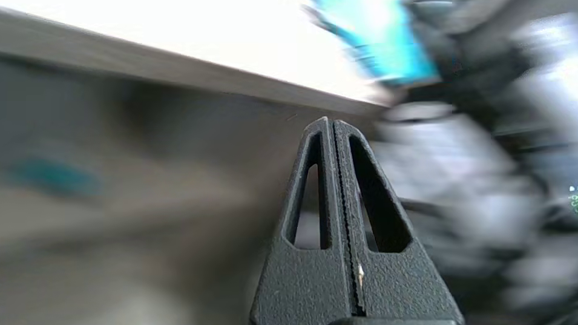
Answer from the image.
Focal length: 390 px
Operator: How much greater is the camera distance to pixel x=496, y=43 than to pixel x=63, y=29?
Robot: About 45.1 cm
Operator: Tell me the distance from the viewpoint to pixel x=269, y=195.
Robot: About 99.0 cm
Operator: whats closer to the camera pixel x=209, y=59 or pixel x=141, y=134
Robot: Pixel x=209, y=59
